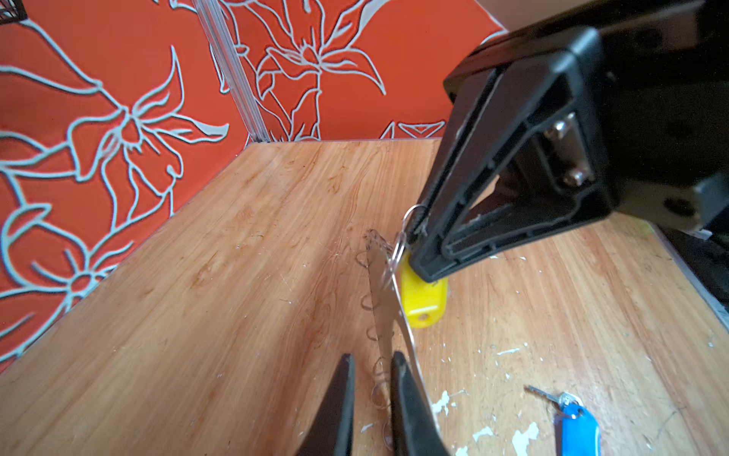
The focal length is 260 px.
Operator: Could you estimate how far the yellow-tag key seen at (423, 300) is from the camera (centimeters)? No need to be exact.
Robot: The depth is 12 cm.
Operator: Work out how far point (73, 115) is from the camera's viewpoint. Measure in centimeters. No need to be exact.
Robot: 36 cm, roughly.
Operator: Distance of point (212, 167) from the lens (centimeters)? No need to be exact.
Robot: About 58 cm.
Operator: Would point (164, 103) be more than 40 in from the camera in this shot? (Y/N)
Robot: N
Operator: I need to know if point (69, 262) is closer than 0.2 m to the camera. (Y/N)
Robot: N
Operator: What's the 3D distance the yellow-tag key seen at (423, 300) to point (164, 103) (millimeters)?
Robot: 592 mm
